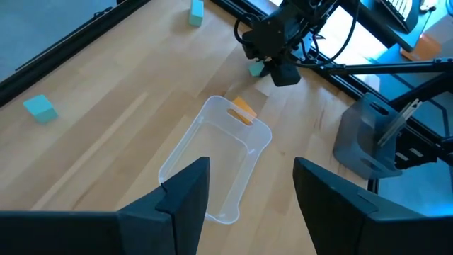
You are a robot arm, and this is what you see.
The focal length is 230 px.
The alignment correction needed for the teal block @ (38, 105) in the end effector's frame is 31.3 centimeters to the left and 3.1 centimeters down.
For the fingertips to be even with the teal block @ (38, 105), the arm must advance 25.4 centimeters.
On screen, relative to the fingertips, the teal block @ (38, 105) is higher.
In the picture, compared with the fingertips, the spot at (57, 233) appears lower.
